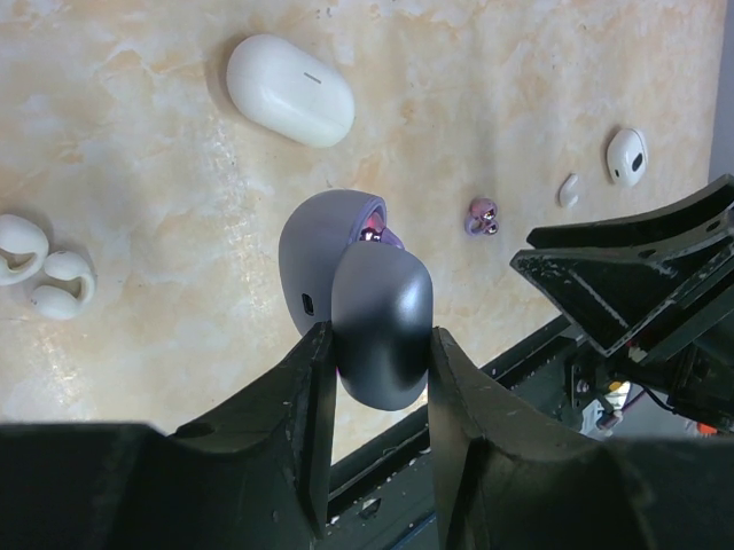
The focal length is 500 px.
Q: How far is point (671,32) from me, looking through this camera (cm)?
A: Around 49.5cm.
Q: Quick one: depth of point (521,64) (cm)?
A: Around 35.9cm.
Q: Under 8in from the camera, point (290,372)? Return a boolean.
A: True
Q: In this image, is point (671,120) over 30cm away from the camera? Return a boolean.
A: True
